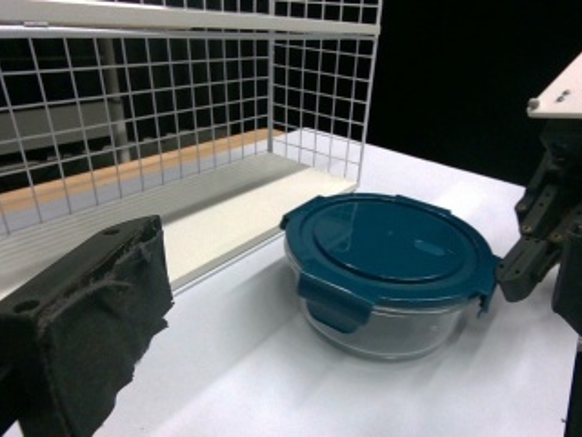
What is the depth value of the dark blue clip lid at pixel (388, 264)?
About 26.0 centimeters.
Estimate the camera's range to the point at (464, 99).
About 70.7 centimeters.
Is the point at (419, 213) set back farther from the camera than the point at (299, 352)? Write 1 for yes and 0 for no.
1
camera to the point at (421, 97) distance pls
About 75.2 centimeters.
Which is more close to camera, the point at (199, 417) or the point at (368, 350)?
The point at (199, 417).
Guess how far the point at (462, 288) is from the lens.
About 24.5 centimeters.
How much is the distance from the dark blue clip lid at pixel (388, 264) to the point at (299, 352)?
About 8.5 centimeters.
